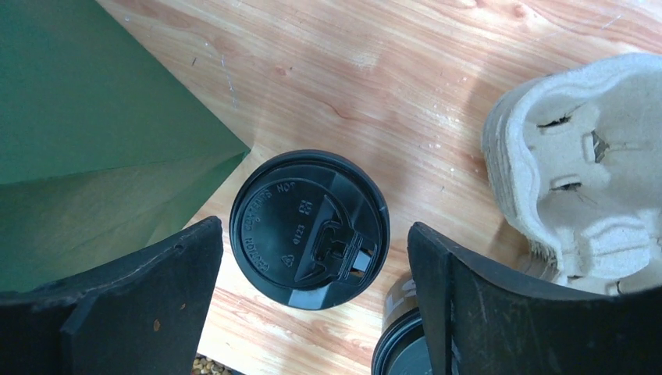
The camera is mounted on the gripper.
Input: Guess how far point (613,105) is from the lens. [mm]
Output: 210 mm.
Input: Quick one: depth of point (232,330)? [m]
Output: 0.302 m.
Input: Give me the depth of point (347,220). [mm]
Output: 171 mm.
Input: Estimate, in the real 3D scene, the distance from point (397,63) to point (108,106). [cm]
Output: 19.6 cm.
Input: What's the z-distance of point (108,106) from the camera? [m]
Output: 0.148 m.
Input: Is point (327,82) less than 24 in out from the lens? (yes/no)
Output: Yes.
